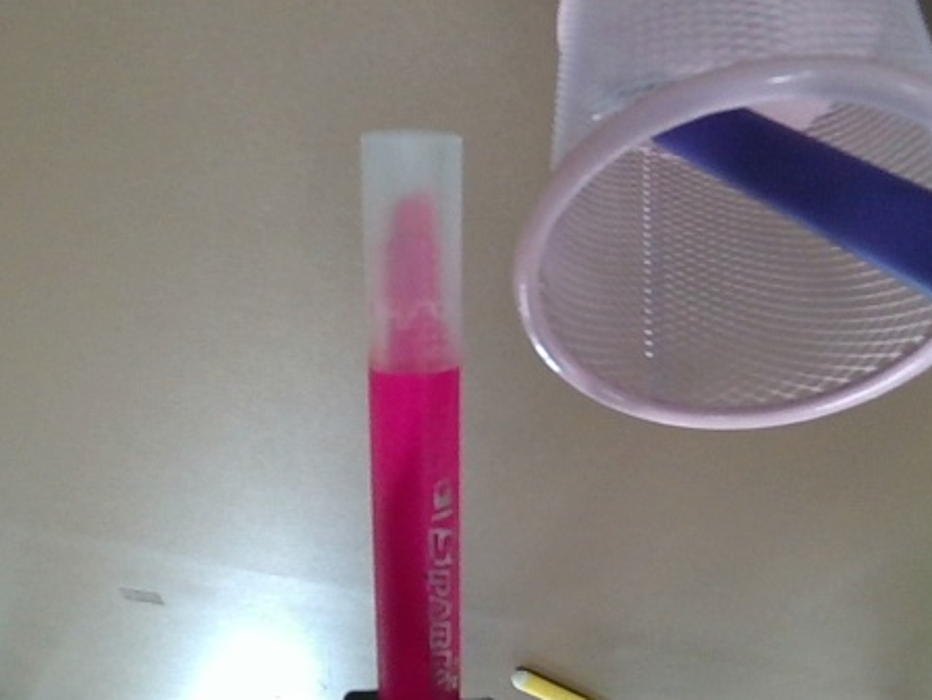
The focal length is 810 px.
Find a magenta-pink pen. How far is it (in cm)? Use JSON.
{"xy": [414, 491], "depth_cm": 12.8}
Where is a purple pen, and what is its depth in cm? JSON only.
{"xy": [856, 198], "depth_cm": 13.1}
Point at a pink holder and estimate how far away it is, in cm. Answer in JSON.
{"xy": [546, 314], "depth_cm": 16.1}
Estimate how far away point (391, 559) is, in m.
0.13
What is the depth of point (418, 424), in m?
0.12
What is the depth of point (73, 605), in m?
0.63
